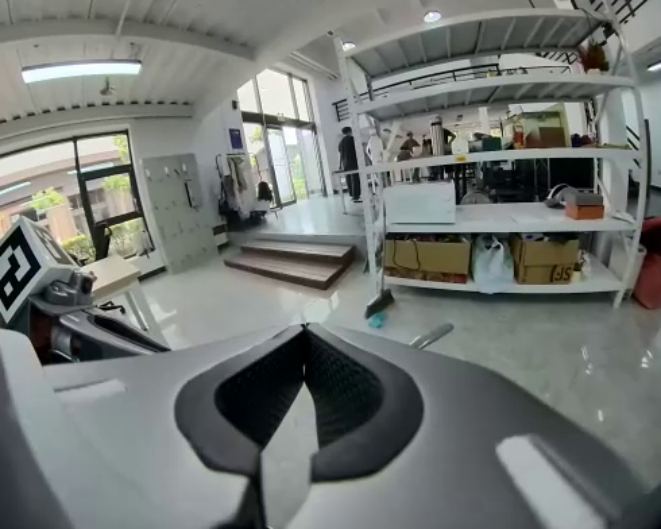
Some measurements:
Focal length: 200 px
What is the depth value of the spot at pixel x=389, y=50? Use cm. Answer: The spot at pixel x=389, y=50 appears at a camera distance of 93.0 centimeters.
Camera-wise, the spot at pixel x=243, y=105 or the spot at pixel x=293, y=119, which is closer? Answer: Of the spot at pixel x=243, y=105 and the spot at pixel x=293, y=119, the camera is closer to the spot at pixel x=243, y=105.
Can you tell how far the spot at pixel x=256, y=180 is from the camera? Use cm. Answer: By my estimate, the spot at pixel x=256, y=180 is 425.5 centimeters from the camera.
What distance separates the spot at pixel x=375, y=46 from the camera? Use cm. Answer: The spot at pixel x=375, y=46 is at a depth of 84.8 centimeters.
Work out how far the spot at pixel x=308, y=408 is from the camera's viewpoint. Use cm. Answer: From the viewpoint of this photo, the spot at pixel x=308, y=408 is 77.2 centimeters away.
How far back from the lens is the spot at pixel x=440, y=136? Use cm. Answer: The camera sees the spot at pixel x=440, y=136 at a depth of 102.4 centimeters.
